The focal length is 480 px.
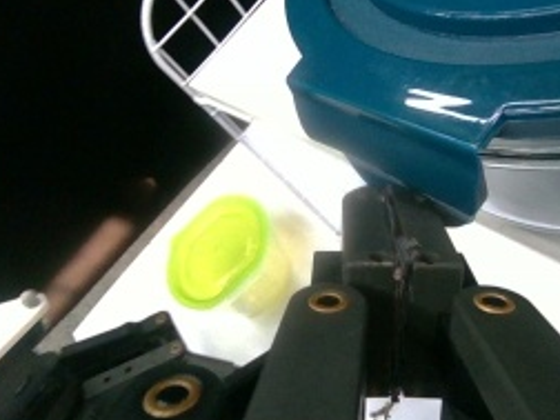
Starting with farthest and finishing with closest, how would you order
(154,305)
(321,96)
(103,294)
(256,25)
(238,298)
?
1. (103,294)
2. (154,305)
3. (238,298)
4. (256,25)
5. (321,96)

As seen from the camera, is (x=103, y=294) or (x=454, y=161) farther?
(x=103, y=294)

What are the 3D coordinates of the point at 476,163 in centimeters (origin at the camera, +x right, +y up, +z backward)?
(3.6, 0.9, -8.5)

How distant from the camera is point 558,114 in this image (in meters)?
0.077

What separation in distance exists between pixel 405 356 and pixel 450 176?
0.117 ft

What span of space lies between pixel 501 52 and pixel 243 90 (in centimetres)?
17.4

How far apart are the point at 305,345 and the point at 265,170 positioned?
1.535 feet

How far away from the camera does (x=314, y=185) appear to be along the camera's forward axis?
47.3 centimetres

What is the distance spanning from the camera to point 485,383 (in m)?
0.059

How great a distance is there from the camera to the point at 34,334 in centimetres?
20.2

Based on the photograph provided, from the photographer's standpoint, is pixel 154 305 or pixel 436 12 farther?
pixel 154 305

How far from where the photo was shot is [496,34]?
0.091 metres

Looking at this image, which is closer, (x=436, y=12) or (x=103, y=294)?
(x=436, y=12)

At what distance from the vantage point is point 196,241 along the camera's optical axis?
1.438 ft

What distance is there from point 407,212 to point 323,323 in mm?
42

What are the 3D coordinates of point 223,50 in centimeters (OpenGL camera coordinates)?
(-3.2, 9.4, -28.7)

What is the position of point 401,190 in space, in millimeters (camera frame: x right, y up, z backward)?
(31, 5, -121)

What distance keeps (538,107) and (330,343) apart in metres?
0.054

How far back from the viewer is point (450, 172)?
9.2 centimetres

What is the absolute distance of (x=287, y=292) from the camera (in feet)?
1.382

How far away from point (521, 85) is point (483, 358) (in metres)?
0.050

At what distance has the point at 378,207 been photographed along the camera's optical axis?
110 mm

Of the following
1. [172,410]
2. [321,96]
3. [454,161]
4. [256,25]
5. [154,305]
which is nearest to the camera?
[172,410]
